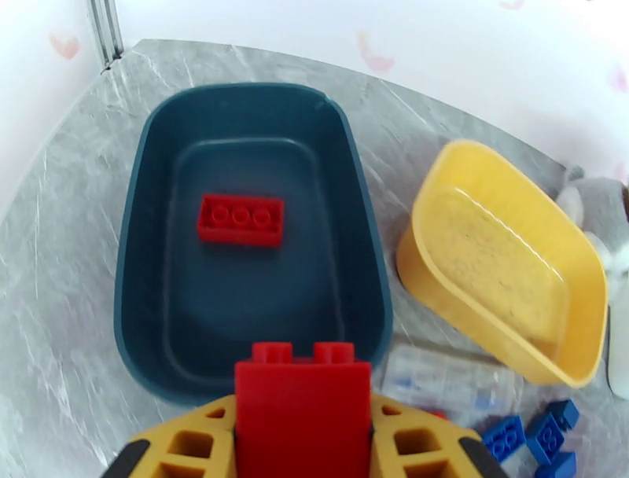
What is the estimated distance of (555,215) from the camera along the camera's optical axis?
25.9cm

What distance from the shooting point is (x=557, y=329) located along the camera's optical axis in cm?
26.6

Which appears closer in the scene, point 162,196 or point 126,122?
point 162,196

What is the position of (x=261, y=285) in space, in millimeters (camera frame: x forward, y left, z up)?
(248, 33, -29)

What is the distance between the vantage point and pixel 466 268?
280 mm

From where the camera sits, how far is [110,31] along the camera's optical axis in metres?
0.346

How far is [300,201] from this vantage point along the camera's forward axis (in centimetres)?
28.3

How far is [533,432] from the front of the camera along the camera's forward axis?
20.7 centimetres

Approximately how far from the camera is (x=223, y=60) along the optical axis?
1.210 feet

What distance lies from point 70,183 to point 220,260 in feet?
0.620

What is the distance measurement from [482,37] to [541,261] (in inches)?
10.75

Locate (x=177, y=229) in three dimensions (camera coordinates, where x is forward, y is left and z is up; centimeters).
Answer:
(25.6, 10.5, 1.4)

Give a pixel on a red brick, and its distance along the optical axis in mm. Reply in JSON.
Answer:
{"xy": [303, 405], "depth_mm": 71}

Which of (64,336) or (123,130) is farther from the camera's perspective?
(123,130)

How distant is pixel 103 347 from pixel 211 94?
0.225m

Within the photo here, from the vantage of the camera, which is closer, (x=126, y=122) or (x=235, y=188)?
(x=235, y=188)

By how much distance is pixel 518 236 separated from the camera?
0.304 m

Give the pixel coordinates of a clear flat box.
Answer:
(448,383)

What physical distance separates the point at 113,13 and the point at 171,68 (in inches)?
6.77
